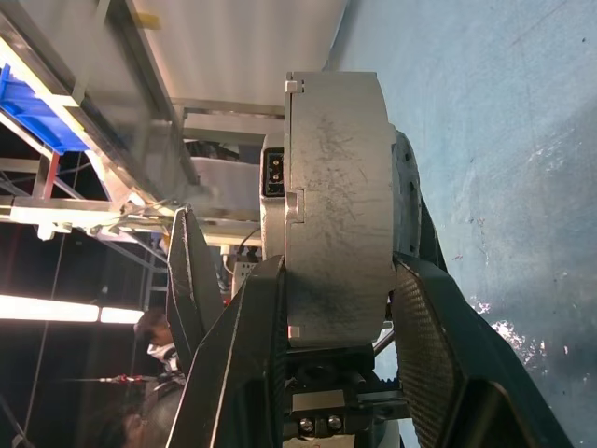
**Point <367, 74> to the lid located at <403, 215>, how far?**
~4.2 centimetres

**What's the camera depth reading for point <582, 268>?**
~14.7 centimetres

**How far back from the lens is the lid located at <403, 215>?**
~10.5 centimetres

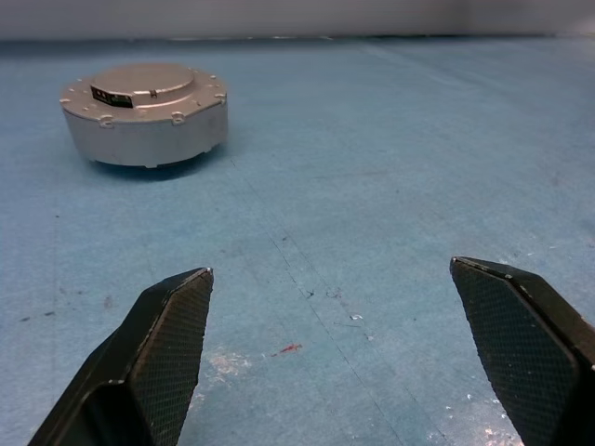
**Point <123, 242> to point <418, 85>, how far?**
~37.9 centimetres

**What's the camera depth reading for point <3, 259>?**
~17.2 centimetres

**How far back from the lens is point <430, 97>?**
~39.6 centimetres

